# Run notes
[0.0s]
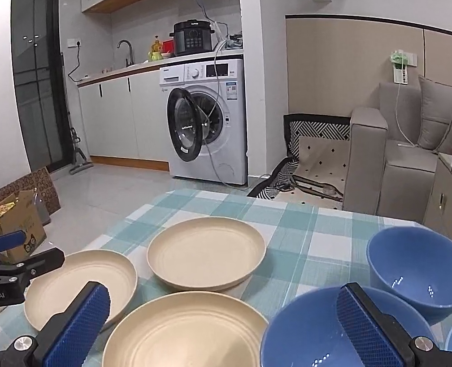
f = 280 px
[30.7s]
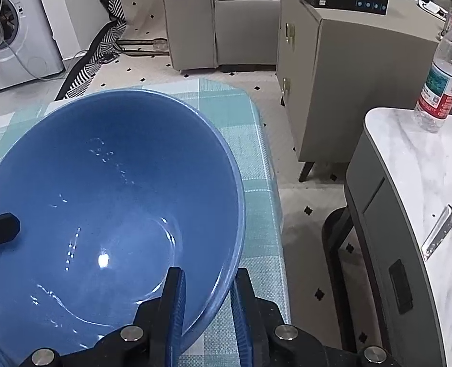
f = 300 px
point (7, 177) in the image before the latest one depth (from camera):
137.9cm.
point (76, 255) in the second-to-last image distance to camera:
42.2cm.
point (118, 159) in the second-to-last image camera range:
246.8cm.
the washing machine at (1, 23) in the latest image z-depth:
99.7cm.
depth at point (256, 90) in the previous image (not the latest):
158.9cm.
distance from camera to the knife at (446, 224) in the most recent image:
32.3cm.
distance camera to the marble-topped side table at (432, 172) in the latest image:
38.7cm.
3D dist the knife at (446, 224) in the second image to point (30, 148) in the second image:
47.7cm.
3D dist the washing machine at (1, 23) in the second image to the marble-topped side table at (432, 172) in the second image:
177.6cm.
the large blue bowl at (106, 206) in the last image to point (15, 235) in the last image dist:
7.2cm.
